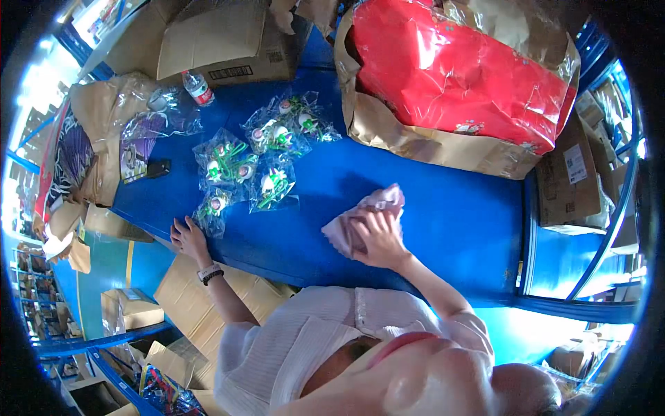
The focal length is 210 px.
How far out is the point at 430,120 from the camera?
310 mm

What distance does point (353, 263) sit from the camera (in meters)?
0.43

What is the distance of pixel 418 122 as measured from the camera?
1.042 feet

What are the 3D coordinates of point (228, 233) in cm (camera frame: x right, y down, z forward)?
(-23.3, 6.3, 45.7)

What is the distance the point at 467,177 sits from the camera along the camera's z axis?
18.24 inches

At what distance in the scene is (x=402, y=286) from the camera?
39.5 cm

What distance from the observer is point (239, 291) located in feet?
2.11

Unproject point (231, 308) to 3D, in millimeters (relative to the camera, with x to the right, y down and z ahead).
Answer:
(-199, 211, 371)

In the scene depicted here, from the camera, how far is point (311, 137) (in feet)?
1.61

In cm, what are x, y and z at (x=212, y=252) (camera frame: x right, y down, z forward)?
(-27.6, 11.0, 44.9)

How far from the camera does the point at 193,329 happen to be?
0.66 meters

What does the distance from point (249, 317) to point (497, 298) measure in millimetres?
627

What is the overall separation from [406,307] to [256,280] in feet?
2.01

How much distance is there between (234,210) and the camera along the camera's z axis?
0.46 m
